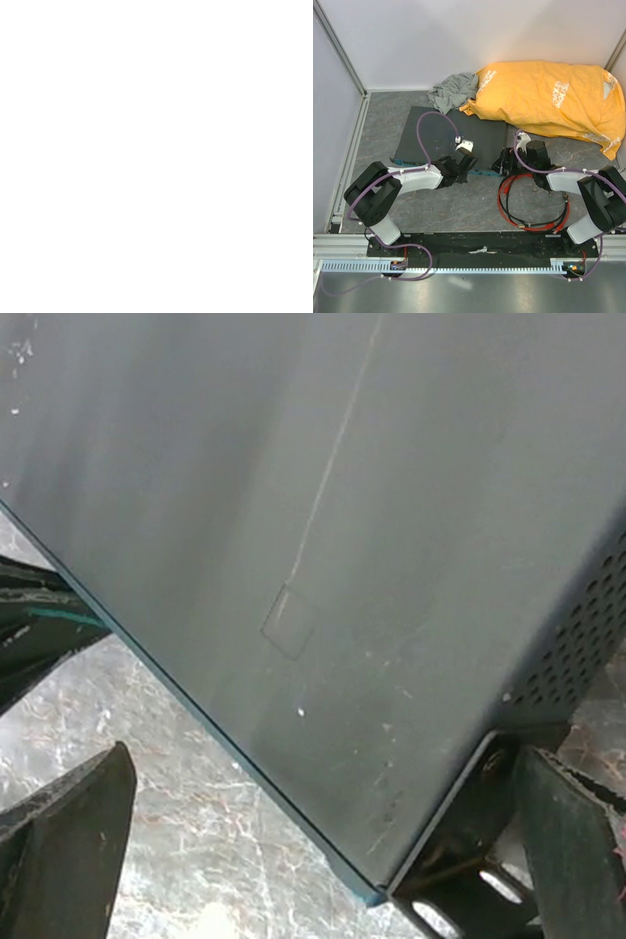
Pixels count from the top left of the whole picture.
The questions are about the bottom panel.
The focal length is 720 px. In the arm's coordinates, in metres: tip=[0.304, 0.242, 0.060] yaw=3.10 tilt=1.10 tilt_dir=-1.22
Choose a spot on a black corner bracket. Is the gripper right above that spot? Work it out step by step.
Black corner bracket: pixel (475, 879)
Spot straight below the gripper: (334, 769)
Offset right in the picture ≈ 0.016 m
Offset up in the picture ≈ -0.026 m
Picture right, in the arm's axes = (cos(yaw), sin(yaw)) = (cos(3.10), sin(3.10)) = (-0.999, 0.042)
Picture up, in the arm's axes = (-sin(yaw), cos(yaw)) = (-0.042, -0.999)
Move = offset right · picture right + offset up · picture up = 0.016 · (-0.999, 0.042) + (-0.026) · (-0.042, -0.999) = (-0.015, 0.027) m
New position = tip + move = (0.304, 0.242) + (-0.015, 0.027) = (0.289, 0.269) m
Length of the move = √((-0.015)² + 0.027²) = 0.031 m
Lined up (within 0.02 m)? 0.031 ≥ 0.02, so no
